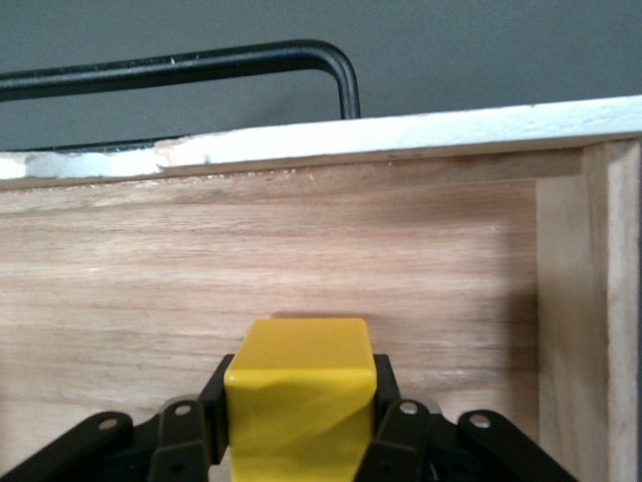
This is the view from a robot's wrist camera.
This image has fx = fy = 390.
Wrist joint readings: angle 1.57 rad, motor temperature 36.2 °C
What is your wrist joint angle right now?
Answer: 1.57 rad
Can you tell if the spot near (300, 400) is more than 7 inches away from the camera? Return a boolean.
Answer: False
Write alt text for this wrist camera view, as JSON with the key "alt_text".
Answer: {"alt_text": "Close view of a robot gripper in front of a wooden surface with a chipped white painted edge, against a grey background."}
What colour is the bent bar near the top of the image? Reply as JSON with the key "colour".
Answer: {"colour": "black"}
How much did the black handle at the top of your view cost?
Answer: I can't tell the handle's price from a photo.
